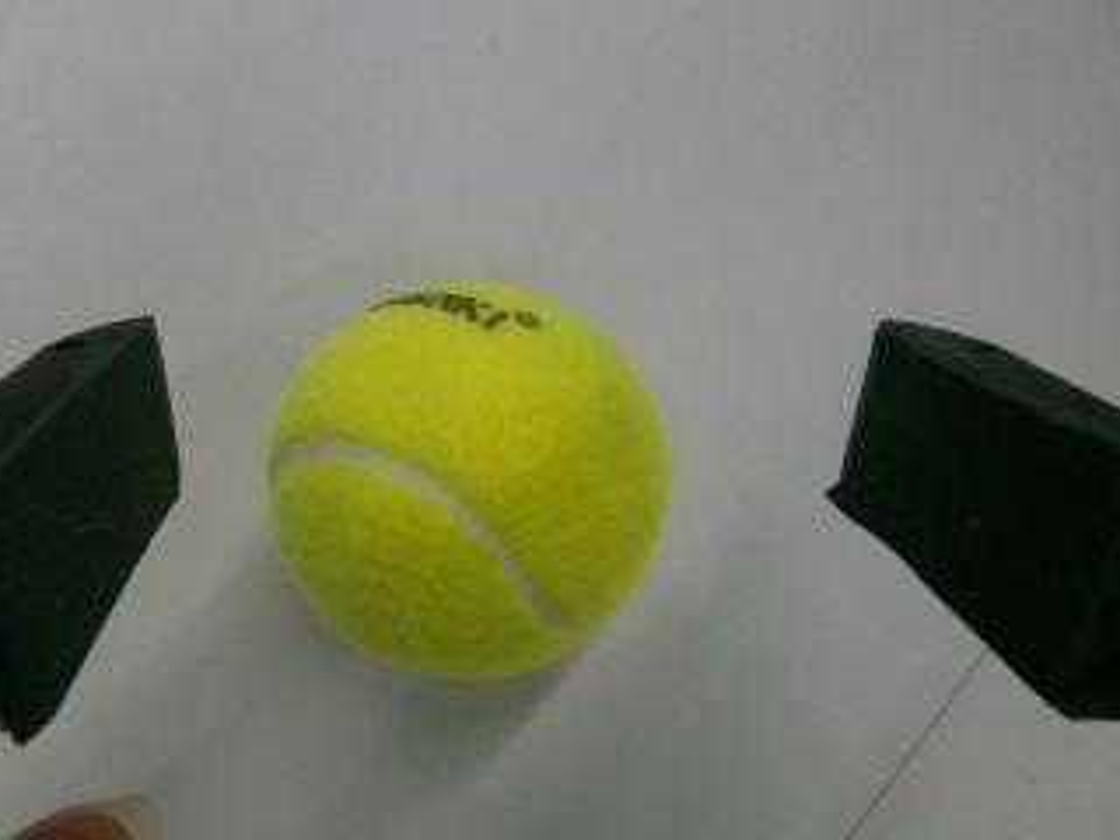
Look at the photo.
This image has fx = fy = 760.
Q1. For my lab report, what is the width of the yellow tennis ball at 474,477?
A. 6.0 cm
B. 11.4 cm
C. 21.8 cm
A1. A.

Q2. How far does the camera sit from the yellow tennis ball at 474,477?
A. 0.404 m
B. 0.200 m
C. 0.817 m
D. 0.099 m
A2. D.

